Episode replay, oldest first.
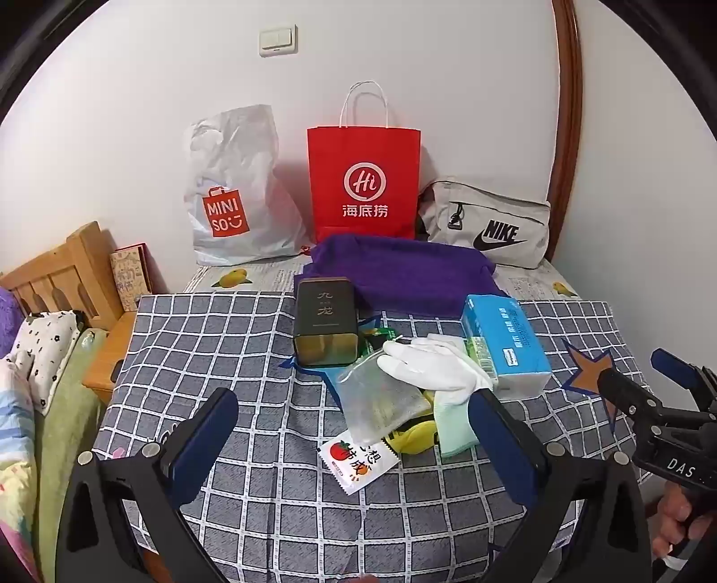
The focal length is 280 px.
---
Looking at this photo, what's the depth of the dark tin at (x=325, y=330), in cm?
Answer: 32.4 cm.
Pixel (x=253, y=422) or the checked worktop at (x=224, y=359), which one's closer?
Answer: Pixel (x=253, y=422).
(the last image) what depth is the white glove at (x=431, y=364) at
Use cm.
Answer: 27.8 cm.
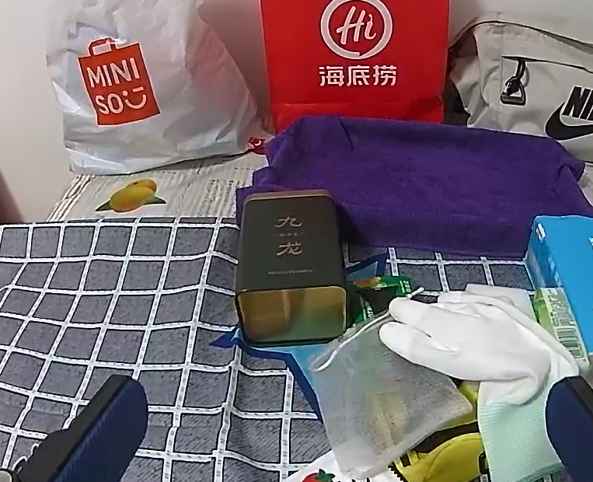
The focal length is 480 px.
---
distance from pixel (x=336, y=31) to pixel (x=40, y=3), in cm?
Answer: 47.2 cm.
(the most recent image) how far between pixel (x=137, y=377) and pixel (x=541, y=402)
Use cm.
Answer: 28.5 cm.
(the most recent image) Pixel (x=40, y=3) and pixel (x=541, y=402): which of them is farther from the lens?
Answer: Pixel (x=40, y=3).
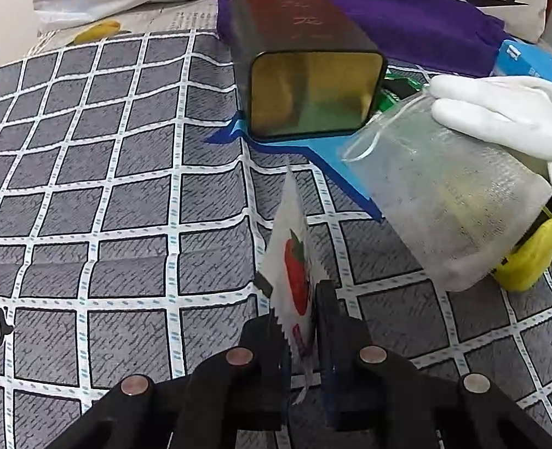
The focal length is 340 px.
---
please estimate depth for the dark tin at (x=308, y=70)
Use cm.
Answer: 16.6 cm.
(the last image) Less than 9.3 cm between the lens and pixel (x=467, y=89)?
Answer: No.
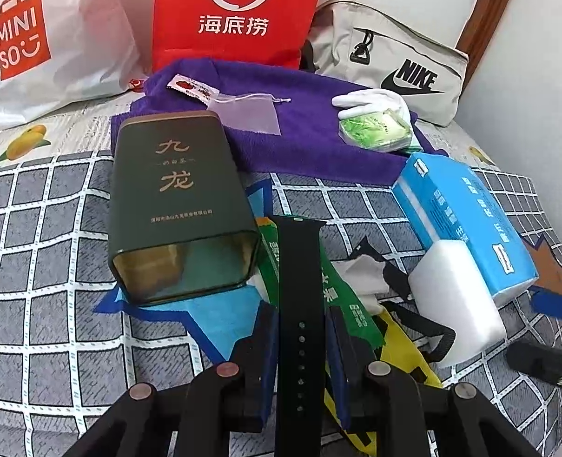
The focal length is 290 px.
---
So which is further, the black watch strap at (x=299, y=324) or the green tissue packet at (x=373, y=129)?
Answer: The green tissue packet.
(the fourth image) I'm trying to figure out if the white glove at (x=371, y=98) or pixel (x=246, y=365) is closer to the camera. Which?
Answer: Pixel (x=246, y=365).
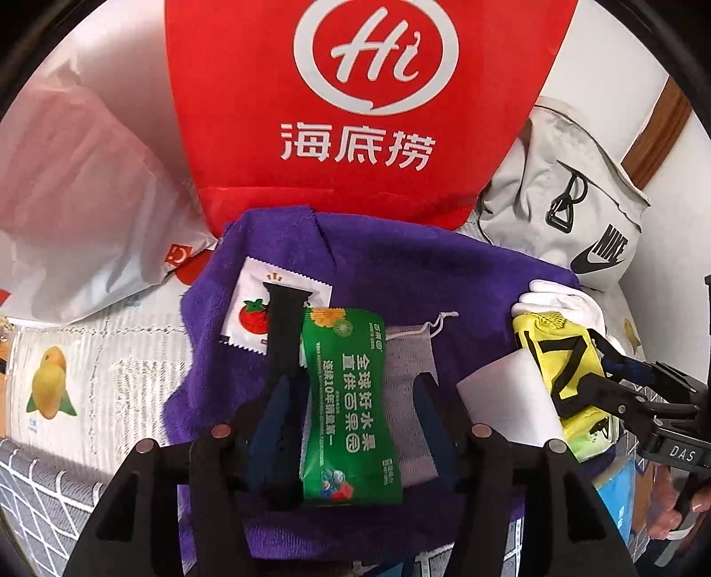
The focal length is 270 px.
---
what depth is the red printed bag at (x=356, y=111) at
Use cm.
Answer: 12.4 cm.
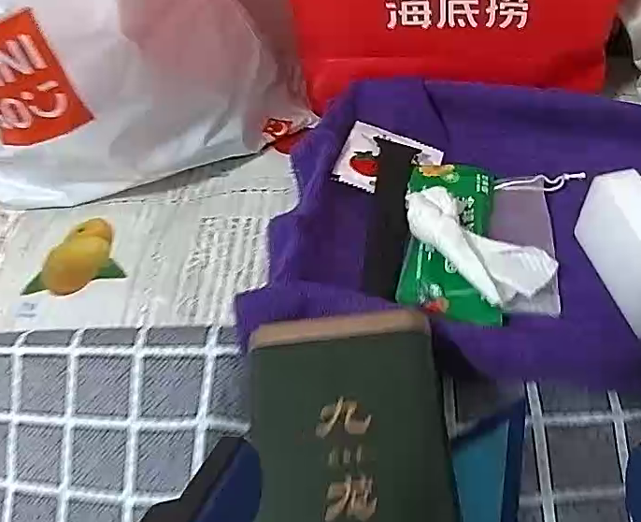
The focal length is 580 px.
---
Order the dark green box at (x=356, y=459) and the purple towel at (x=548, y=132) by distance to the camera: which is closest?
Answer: The dark green box.
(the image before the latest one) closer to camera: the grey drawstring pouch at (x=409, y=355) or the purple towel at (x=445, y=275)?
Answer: The grey drawstring pouch.
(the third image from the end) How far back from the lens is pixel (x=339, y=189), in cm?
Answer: 26.7 cm.
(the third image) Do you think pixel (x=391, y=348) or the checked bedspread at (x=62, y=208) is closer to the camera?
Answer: Pixel (x=391, y=348).
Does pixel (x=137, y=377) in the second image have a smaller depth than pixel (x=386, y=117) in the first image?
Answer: Yes.
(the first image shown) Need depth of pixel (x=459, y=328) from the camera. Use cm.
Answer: 41.6 cm.
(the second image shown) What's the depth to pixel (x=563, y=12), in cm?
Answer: 60.6 cm.
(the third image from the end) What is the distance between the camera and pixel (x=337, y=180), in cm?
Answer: 27.4 cm.
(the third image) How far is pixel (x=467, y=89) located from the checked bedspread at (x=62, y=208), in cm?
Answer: 23.8 cm.
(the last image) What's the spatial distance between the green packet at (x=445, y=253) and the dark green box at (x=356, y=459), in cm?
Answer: 13.2 cm.
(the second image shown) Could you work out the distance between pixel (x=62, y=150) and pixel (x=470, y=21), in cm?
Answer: 69.9 cm.
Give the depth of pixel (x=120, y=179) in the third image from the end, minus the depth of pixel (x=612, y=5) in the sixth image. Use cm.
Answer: -18.6 cm.
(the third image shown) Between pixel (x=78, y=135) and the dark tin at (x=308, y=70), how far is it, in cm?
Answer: 15.9 cm.
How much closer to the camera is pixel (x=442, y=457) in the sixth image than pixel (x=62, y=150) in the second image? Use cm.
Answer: 55.1 cm.
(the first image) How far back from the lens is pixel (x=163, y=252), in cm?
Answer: 68.9 cm.
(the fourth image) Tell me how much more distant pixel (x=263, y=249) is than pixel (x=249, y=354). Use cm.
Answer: 9.5 cm.
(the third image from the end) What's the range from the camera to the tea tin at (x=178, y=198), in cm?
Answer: 14.0 cm.
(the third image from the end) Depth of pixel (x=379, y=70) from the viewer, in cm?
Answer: 39.1 cm.
